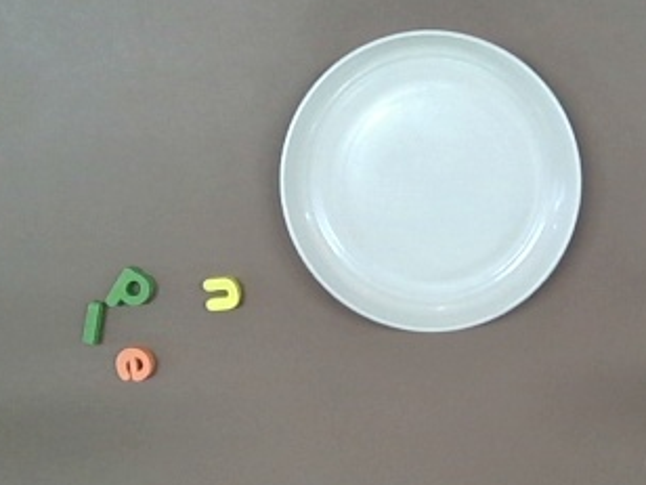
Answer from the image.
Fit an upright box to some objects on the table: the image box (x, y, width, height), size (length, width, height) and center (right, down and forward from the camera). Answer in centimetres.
white plate: [281, 31, 300, 301], [19.5, 19.2, 1.8], [7.3, -4.0, 54.9] cm

